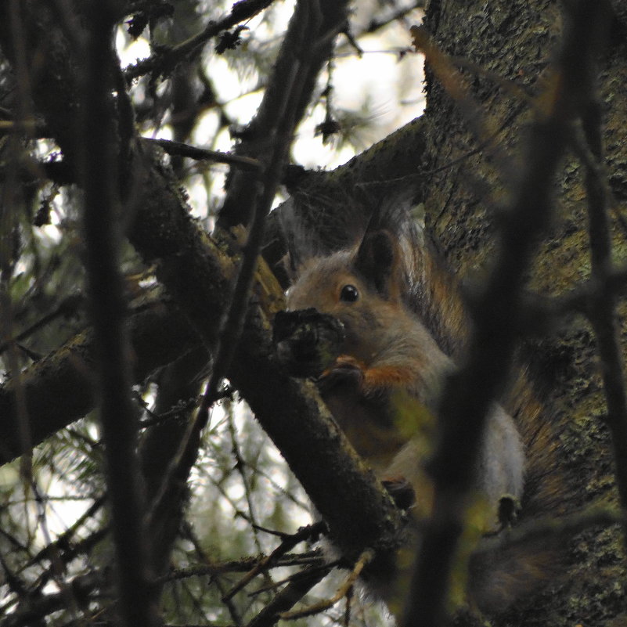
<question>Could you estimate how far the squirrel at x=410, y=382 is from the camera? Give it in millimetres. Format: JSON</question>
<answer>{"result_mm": 663}</answer>
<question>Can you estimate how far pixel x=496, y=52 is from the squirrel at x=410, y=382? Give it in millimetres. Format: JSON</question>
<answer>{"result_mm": 153}</answer>
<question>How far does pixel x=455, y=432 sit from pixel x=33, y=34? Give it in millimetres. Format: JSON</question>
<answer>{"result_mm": 180}</answer>
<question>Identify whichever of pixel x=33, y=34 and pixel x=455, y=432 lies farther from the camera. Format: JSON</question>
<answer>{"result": "pixel x=33, y=34"}</answer>
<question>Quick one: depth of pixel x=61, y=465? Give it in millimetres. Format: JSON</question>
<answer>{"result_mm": 661}</answer>
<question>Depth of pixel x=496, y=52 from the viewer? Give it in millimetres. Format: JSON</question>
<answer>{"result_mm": 637}</answer>
